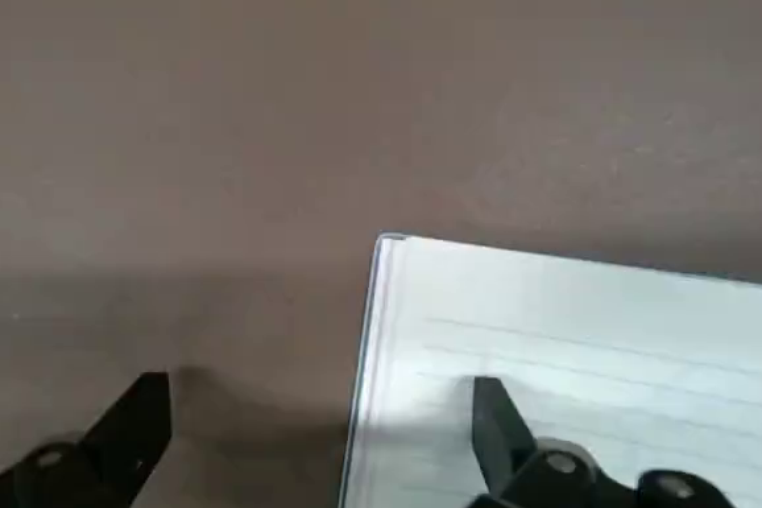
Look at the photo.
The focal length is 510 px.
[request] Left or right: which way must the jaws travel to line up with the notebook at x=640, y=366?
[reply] Right
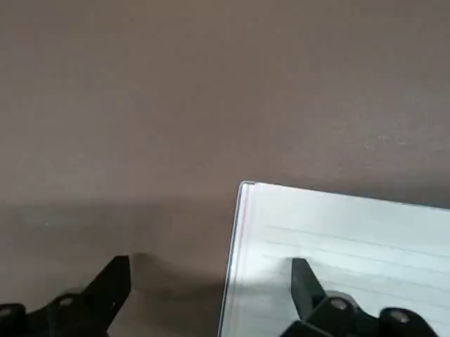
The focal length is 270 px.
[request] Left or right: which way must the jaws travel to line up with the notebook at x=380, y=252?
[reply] Right
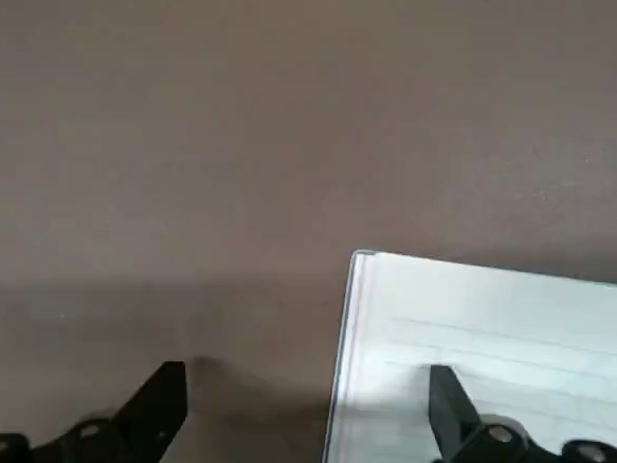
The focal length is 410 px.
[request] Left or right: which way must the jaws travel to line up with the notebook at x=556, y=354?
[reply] Right
